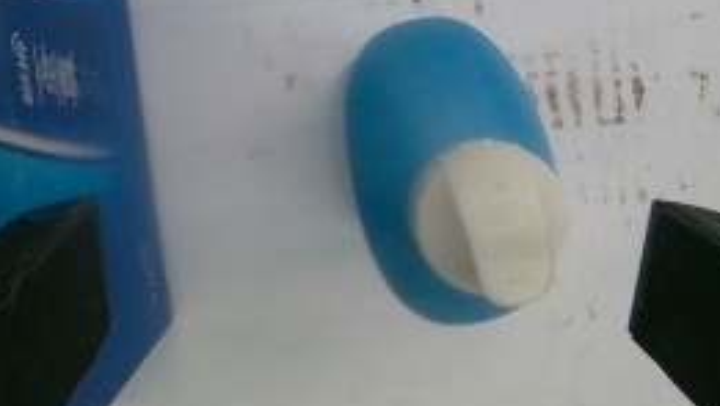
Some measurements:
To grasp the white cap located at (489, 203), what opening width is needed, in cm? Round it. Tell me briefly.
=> Width-wise, the white cap located at (489, 203) comes in at 3 cm.
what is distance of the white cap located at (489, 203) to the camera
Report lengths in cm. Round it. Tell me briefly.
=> The distance between the lens and the white cap located at (489, 203) is 12 cm.
